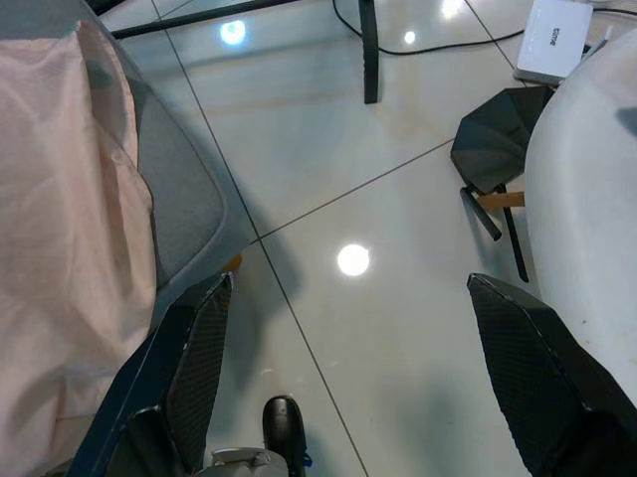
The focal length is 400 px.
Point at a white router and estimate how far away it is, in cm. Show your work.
Location: (558, 24)
Edges: (524, 34), (582, 48)
Size in pixels = sqrt((582 - 524)**2 + (48 - 34)**2) = 60 px
Physical size ~ 10.5 cm
Depth = focal length * physical size / size in pixels = 400 * 10.5 / 60 = 70.0 cm
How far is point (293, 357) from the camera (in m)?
0.69
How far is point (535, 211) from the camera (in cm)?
34.2
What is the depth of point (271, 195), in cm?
78.8
